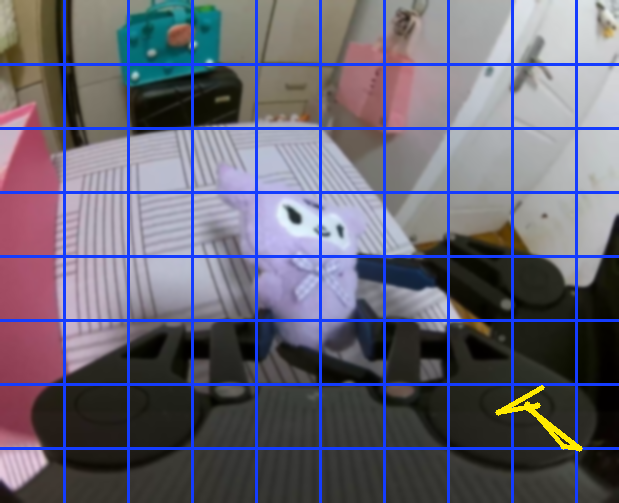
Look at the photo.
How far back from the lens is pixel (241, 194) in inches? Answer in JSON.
{"result_in": 5.7}
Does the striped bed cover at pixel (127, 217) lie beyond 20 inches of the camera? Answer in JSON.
{"result": false}
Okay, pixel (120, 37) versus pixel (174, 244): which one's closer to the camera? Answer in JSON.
{"result": "pixel (174, 244)"}
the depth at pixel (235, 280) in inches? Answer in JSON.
{"result_in": 9.0}
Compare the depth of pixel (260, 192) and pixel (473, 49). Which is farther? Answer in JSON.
{"result": "pixel (473, 49)"}
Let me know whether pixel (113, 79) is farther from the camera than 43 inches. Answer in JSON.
{"result": false}
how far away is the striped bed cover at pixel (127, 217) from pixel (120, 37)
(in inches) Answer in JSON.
{"result_in": 24.1}
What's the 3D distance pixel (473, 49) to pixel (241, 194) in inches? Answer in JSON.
{"result_in": 30.6}
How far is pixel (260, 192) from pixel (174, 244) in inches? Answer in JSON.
{"result_in": 5.1}
